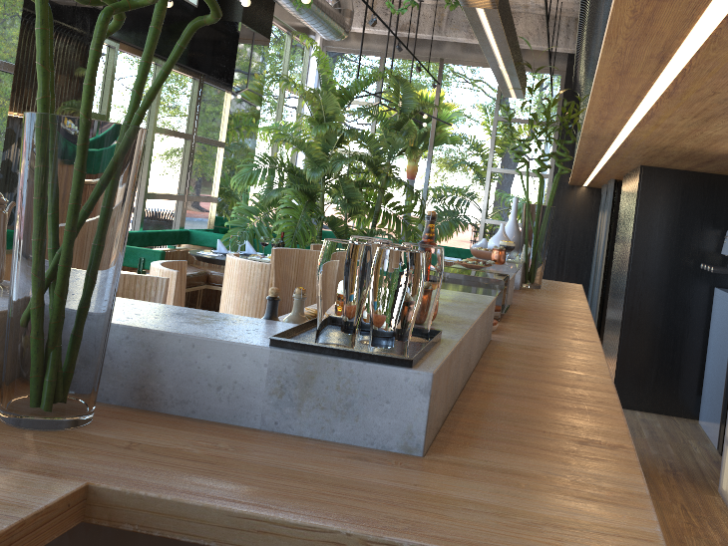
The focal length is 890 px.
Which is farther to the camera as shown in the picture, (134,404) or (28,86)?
(28,86)

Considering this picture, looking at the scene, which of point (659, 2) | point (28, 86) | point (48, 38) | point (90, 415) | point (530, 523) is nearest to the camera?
point (530, 523)

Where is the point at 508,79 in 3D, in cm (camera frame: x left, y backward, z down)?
(-88, -530, -119)

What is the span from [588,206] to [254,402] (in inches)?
478

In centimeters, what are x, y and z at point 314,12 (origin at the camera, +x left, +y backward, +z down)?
(61, -1048, -313)

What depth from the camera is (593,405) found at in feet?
7.31

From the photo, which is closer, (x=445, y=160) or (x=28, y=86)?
(x=28, y=86)

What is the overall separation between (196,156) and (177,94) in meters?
0.81

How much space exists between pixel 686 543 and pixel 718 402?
7.45 feet

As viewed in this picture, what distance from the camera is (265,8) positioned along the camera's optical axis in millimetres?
10720

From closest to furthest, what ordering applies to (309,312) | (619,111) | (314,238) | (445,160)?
1. (309,312)
2. (619,111)
3. (314,238)
4. (445,160)

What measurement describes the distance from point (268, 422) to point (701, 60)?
67.3 inches

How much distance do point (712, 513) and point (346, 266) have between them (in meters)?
3.97

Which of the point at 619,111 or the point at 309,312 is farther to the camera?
the point at 619,111

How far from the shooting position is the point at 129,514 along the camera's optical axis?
131 cm

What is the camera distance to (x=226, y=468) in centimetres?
145

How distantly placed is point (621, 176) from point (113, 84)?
525 cm

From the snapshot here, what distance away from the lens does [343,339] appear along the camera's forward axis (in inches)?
67.6

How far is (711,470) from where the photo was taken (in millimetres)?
5743

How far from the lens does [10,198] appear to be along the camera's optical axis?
651 cm

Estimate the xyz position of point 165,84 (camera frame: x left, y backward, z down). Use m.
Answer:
(2.12, -9.46, -2.02)

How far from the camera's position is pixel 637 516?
4.67 ft

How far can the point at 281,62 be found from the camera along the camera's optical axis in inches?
508
